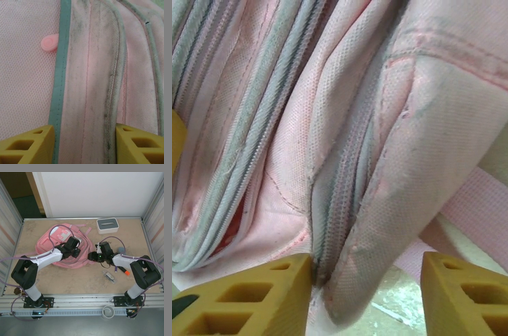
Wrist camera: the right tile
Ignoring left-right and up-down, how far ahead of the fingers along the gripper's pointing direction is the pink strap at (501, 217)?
about 0.021 metres
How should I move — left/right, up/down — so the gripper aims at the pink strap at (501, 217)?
right 0.052 metres, up 0.007 metres
